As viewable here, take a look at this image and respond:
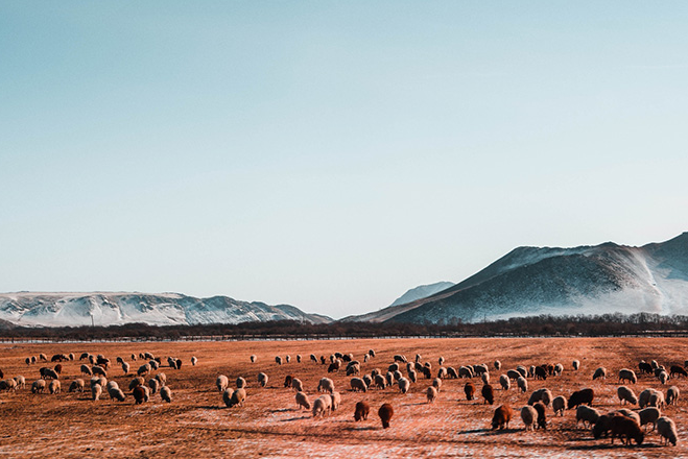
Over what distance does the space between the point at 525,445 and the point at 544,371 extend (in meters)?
27.4

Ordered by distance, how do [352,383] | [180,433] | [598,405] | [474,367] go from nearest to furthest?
[180,433], [598,405], [352,383], [474,367]

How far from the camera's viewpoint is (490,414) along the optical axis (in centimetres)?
3272

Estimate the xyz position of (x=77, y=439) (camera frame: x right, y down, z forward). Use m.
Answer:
(-9.67, 7.69, 27.27)

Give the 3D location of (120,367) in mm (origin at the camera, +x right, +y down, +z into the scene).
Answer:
(-21707, 13539, 72722)

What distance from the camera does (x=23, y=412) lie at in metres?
35.8

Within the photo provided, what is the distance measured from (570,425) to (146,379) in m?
35.5

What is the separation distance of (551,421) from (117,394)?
24.3 metres

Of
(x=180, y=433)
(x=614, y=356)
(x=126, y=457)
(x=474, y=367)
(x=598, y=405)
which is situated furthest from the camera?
(x=614, y=356)

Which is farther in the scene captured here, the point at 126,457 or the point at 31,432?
the point at 31,432

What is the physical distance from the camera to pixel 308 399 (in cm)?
3763

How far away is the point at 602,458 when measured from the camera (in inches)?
871

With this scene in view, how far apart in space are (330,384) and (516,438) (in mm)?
16262

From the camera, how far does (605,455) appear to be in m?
22.7

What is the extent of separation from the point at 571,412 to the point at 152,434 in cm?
1760

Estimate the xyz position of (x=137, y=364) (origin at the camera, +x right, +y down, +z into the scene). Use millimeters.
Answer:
(-20782, 13697, 75177)

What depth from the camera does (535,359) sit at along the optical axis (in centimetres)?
7233

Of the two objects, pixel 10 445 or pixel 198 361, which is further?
pixel 198 361

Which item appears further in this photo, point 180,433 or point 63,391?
point 63,391

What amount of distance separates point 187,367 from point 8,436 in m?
42.4

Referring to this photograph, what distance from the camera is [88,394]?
44565mm

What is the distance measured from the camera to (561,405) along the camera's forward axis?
30964mm

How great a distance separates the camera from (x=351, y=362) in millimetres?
60097
